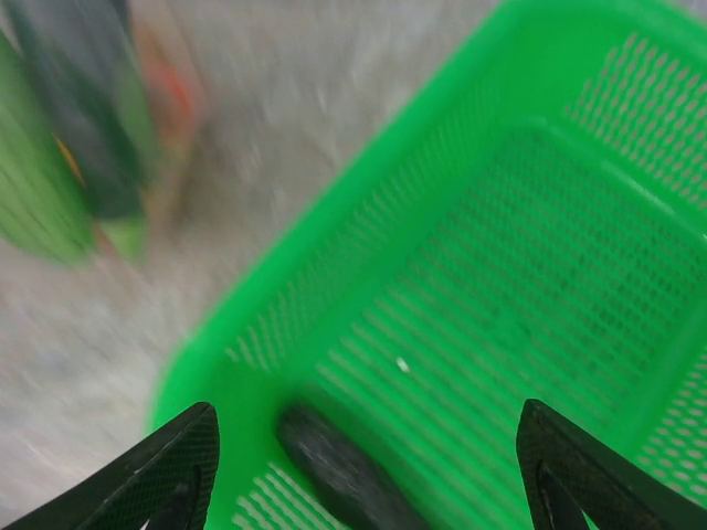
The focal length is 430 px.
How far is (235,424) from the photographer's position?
0.23 m

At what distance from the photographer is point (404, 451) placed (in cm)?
27.0

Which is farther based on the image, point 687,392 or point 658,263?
point 658,263

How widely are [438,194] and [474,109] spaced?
6.0 centimetres

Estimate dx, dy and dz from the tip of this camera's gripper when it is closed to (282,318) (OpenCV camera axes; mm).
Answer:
(-42, -6, 136)

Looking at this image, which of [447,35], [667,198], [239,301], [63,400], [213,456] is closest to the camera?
[213,456]

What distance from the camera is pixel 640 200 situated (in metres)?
0.31

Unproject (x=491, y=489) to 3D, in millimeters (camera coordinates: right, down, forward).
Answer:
(83, 139, 267)

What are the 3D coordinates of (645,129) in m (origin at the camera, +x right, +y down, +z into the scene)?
(0.192, -0.091, 0.285)

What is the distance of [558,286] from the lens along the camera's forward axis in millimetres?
300

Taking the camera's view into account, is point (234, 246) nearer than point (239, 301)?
No

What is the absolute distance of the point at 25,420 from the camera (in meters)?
0.28

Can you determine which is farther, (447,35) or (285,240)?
(447,35)

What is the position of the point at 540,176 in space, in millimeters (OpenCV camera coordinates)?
(136, -67, 320)

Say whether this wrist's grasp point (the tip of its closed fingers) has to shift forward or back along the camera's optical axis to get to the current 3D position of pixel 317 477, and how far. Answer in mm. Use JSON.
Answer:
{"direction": "forward", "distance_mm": 146}

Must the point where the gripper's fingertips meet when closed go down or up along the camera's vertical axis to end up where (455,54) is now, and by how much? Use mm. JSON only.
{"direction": "up", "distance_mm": 152}

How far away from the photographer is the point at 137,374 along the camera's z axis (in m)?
0.28

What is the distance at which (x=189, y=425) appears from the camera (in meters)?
0.08

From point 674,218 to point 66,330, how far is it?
1.419 ft

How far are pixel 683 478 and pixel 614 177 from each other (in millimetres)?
202

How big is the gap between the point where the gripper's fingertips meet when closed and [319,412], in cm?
18.2

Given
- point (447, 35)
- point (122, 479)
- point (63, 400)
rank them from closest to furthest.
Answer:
point (122, 479) < point (63, 400) < point (447, 35)

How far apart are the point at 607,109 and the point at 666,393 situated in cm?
19.3

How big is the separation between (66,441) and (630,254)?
400 mm

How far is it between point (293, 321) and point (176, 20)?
0.28m

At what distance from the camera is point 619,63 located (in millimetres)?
267

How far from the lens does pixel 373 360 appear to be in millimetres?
284
